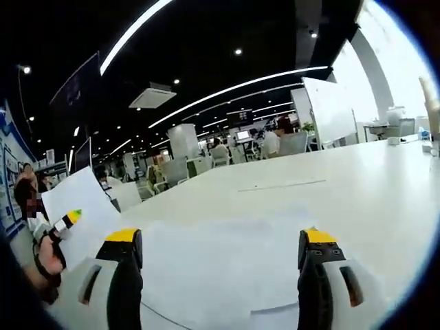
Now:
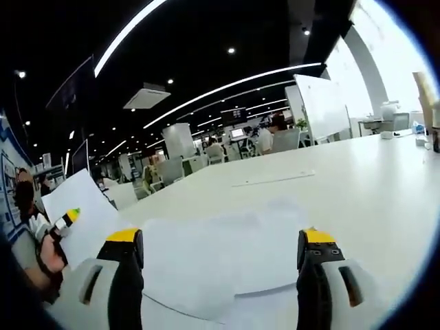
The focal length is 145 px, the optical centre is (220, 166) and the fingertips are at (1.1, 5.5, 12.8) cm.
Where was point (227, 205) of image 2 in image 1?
[235, 211]
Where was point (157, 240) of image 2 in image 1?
[159, 243]
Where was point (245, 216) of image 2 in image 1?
[251, 223]
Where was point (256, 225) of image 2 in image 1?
[263, 232]
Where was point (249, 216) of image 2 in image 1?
[256, 223]
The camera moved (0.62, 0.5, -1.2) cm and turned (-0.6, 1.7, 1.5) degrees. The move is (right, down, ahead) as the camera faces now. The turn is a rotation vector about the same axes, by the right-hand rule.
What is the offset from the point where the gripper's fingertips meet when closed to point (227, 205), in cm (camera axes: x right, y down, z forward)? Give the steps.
Match in image 1: (235, 211)
Lens distortion: small
Corrected for the turn = (235, 211) rotated by (0.6, -1.7, -1.5) degrees = (232, 209)
Shift in x = 232 - 227 = 5 px, too small to triangulate
Estimated depth ≈ 36.3 cm
Right of the camera ≈ 2.0 cm
Down from the camera ≈ 10.0 cm
From the fingertips = (right, down, depth) - fingertips = (2.0, 10.0, 36.3) - (1.1, 5.5, 12.8) = (0.9, 4.5, 23.5) cm
Is that point where the fingertips would close? no
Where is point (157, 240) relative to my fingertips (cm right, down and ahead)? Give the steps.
Match in image 1: (159, 243)
Lens distortion: too large to triangulate
Estimated depth ≈ 25.9 cm
Right of the camera ≈ -13.2 cm
Down from the camera ≈ 15.6 cm
From the fingertips = (right, down, depth) - fingertips = (-13.2, 15.6, 25.9) - (1.1, 5.5, 12.8) = (-14.3, 10.1, 13.1) cm
Is that point where the fingertips would close? no
